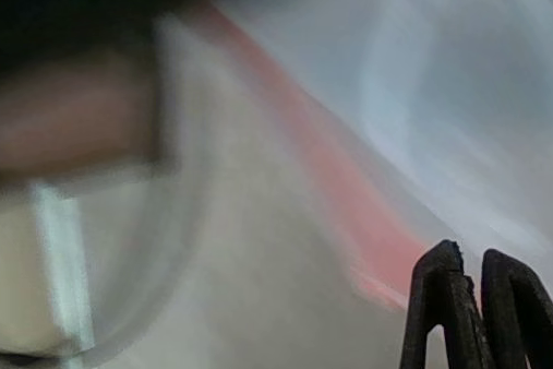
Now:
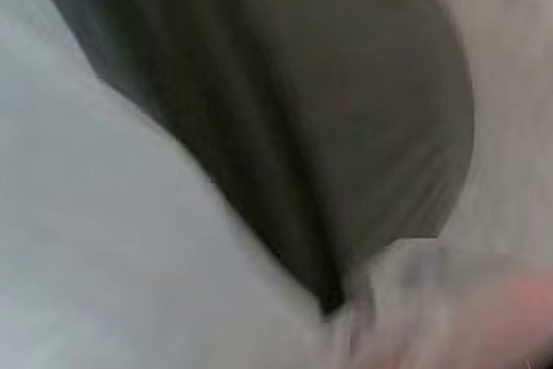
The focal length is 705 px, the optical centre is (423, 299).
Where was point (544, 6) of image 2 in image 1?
out of view
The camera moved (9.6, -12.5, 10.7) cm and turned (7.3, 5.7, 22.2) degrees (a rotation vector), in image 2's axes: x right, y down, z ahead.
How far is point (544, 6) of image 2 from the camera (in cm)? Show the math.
Same point in image 1: out of view, so can't triangulate
Depth ≈ 30.0 cm
